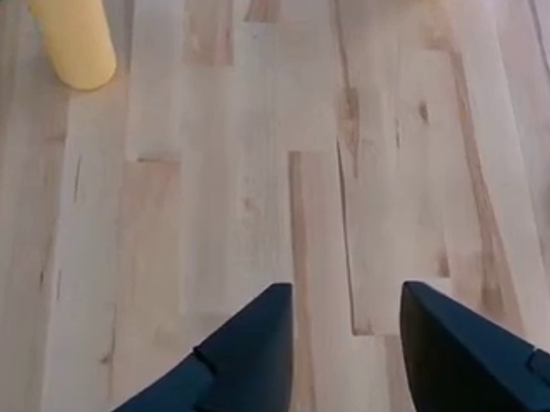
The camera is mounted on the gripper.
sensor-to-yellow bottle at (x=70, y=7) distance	0.354m
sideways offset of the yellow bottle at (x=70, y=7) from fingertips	left 0.166m
